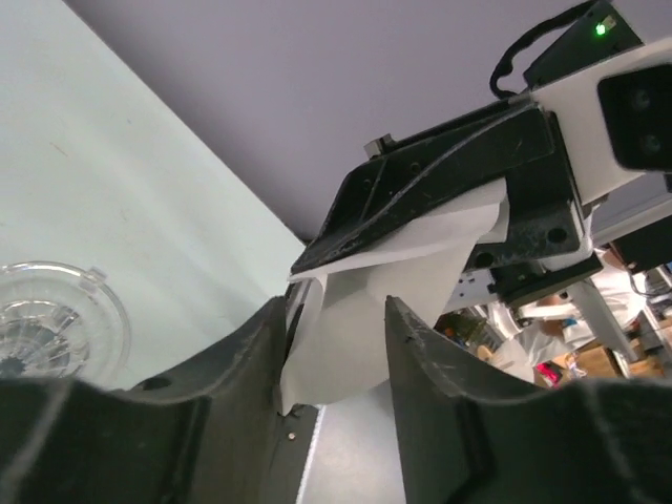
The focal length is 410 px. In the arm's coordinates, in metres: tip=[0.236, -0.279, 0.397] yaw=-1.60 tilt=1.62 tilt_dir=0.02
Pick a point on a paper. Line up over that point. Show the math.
Paper: pixel (337, 361)
Spot straight below the gripper: (7, 497)
Offset right in the image ≈ 0.027 m
Offset up in the image ≈ -0.002 m
Image right, in the arm's axes = (cos(yaw), sin(yaw)) = (cos(-1.60), sin(-1.60)) = (-0.029, -1.000)
Image up, in the arm's axes = (-sin(yaw), cos(yaw)) = (1.000, -0.029)
Move = offset right × image right + offset up × image up = 0.027 × (-0.029, -1.000) + (-0.002) × (1.000, -0.029) = (-0.003, -0.027) m
New position = tip + move = (0.236, -0.279) + (-0.003, -0.027) = (0.233, -0.306) m
Distance to move = √((-0.003)² + (-0.027)²) = 0.027 m
Lined up already (within 0.02 m)? 0.027 ≥ 0.02, so no
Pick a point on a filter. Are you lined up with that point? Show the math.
Filter: pixel (64, 322)
Spot straight below the gripper: (7, 497)
Offset right in the image ≈ -0.044 m, ignoring height (the point only appears right of the landing spot because of the viewpoint)
Offset up in the image ≈ 0.088 m
Image right, in the arm's axes = (cos(yaw), sin(yaw)) = (cos(-1.60), sin(-1.60)) = (-0.029, -1.000)
Image up, in the arm's axes = (-sin(yaw), cos(yaw)) = (1.000, -0.029)
Move = offset right × image right + offset up × image up = -0.044 × (-0.029, -1.000) + 0.088 × (1.000, -0.029) = (0.089, 0.041) m
New position = tip + move = (0.236, -0.279) + (0.089, 0.041) = (0.325, -0.238) m
Distance to move = √(0.089² + 0.041²) = 0.098 m
Lined up (within 0.02 m)? 0.098 ≥ 0.02, so no
